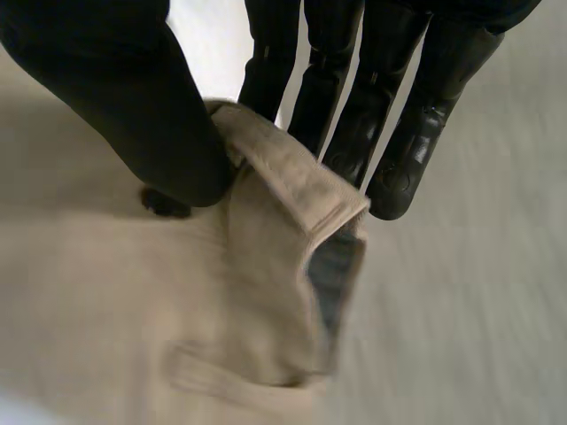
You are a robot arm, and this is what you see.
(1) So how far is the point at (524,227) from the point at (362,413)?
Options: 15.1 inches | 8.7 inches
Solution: 15.1 inches
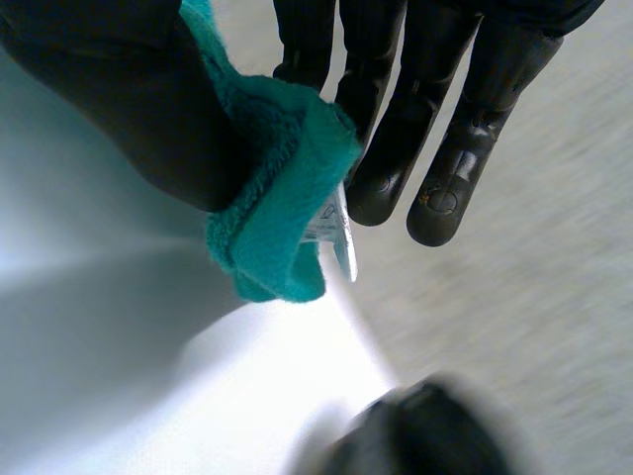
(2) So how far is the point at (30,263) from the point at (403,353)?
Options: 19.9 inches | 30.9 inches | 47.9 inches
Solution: 19.9 inches
